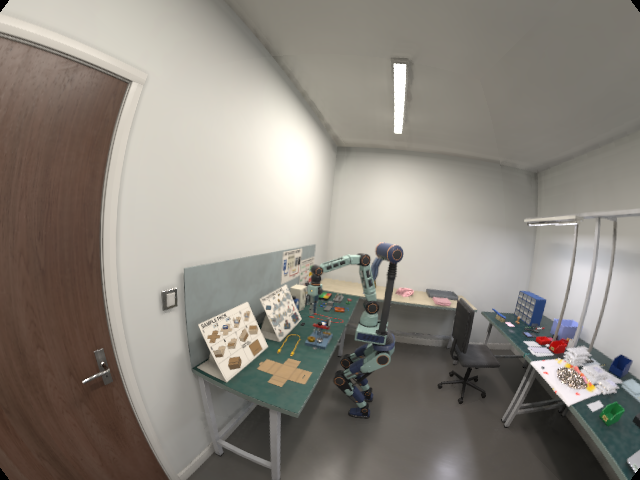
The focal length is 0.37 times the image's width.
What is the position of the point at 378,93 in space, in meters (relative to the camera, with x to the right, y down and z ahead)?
(0.485, -1.215, 1.664)

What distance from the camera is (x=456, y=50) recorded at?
0.920 metres

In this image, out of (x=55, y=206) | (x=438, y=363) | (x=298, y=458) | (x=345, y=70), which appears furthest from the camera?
(x=438, y=363)

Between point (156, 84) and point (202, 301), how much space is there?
97.6 centimetres

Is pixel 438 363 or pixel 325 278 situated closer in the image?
pixel 438 363

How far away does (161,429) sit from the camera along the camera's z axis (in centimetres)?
69.2

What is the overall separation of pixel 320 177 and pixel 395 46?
68.02 inches

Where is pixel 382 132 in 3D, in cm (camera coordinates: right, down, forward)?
(72.7, -125.0, 249.4)

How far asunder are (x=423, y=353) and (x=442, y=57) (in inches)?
126.43

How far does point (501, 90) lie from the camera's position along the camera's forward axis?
3.672ft

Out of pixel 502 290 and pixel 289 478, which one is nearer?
pixel 289 478

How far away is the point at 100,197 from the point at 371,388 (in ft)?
7.634

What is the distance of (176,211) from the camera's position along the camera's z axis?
2.789 feet

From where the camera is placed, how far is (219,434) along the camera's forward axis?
1051 mm

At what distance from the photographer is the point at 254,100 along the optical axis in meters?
1.223

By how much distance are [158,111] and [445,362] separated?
3501mm

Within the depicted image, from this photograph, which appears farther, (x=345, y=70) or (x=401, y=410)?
(x=401, y=410)

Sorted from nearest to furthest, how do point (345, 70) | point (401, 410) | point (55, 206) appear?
point (55, 206)
point (345, 70)
point (401, 410)

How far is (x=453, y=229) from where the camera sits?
2.817 metres

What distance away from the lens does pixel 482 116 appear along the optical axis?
157.3cm

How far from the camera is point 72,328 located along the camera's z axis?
1.334ft

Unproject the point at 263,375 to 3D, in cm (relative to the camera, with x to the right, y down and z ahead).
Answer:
(-27.9, 66.8, 101.3)

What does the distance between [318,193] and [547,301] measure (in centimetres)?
326.6
